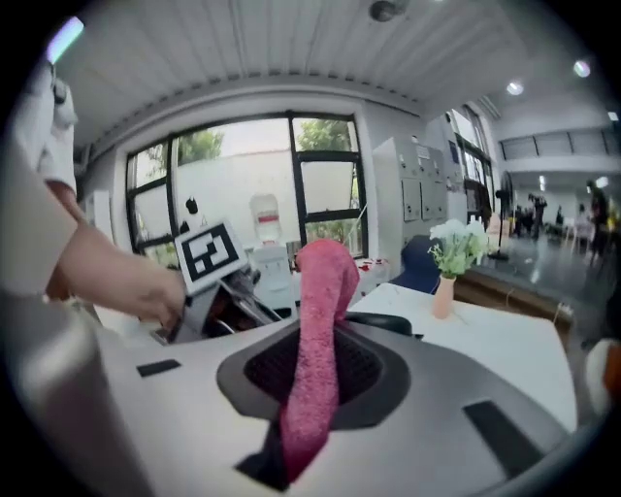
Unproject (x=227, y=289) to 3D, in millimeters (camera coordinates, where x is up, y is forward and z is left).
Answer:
(-41, 123, 83)

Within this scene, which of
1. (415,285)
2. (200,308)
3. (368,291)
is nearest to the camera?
(200,308)

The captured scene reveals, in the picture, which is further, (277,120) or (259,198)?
(277,120)

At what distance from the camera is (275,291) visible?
53.31 inches

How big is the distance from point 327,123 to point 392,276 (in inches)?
88.82

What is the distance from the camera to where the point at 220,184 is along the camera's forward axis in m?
1.61

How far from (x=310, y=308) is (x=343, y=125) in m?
2.54

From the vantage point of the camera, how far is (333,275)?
0.341 feet

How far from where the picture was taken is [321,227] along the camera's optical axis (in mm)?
1990

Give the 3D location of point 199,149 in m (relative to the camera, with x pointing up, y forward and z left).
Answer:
(1.323, 1.456, 1.585)

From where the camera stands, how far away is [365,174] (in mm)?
1867

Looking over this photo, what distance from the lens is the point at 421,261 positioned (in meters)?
1.22

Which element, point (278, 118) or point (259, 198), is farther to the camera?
point (278, 118)

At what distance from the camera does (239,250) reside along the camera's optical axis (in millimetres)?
134

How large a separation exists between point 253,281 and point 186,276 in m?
0.09

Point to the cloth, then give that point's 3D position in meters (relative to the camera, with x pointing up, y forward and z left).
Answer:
(318,349), at (-0.065, 0.080, -0.002)

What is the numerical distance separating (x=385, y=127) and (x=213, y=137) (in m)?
2.39

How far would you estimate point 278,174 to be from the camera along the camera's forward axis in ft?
5.73
